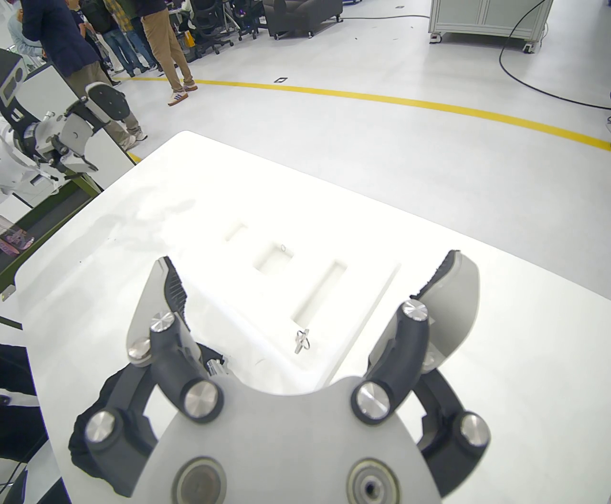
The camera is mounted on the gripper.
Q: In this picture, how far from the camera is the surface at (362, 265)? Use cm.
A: About 29.5 centimetres
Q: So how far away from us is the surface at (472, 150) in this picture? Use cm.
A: About 122.9 centimetres
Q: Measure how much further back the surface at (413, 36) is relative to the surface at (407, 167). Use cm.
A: About 107.9 centimetres
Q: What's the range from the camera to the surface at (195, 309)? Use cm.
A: About 35.1 centimetres
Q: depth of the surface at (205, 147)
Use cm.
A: About 61.1 centimetres
